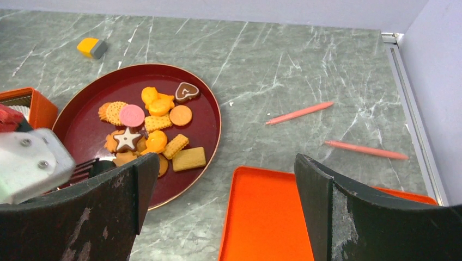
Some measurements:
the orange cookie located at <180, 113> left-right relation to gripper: left
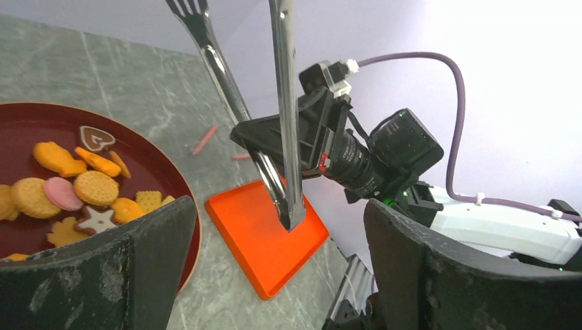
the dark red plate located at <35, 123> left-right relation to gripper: left
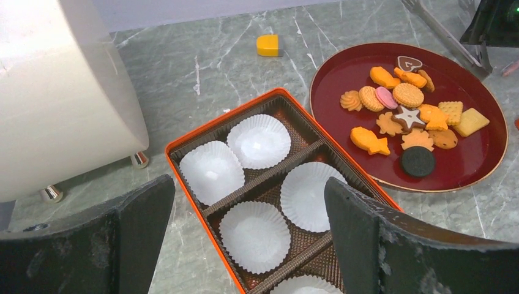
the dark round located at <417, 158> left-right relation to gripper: right
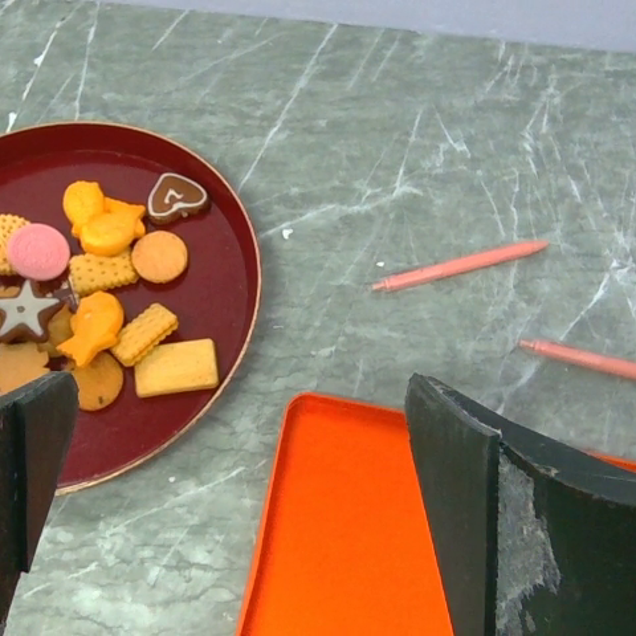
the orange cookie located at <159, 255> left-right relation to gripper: left
